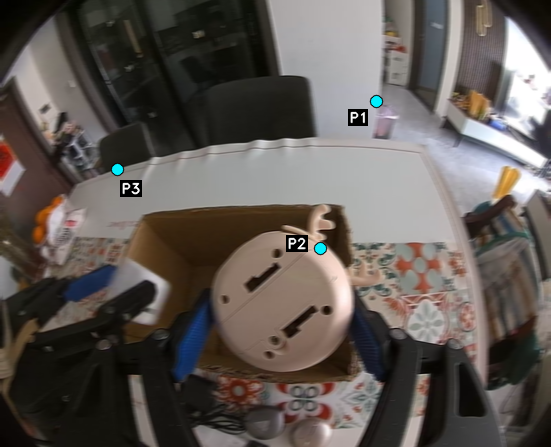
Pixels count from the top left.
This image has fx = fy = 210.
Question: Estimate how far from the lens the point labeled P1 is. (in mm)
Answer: 1038 mm

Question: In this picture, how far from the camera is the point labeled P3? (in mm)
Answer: 606 mm

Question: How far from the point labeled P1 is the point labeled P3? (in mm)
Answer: 1440 mm

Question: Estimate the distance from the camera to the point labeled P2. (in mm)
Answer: 94 mm

